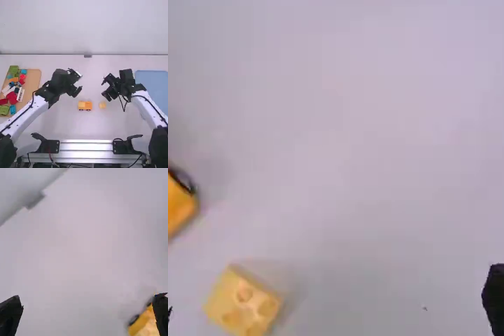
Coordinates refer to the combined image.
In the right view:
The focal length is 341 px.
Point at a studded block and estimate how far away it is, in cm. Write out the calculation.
Position in the image: (242, 304)
Edges: (214, 284), (273, 324)
Apparent span = √((273 − 214)² + (324 − 284)²) = 71 px
Actual span ≈ 4.7 cm
Distance = focal length × actual span / apparent span = 341 × 4.7 / 71 = 22.6 cm
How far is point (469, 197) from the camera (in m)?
0.252
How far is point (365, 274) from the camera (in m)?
0.240
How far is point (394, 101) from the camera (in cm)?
27.0
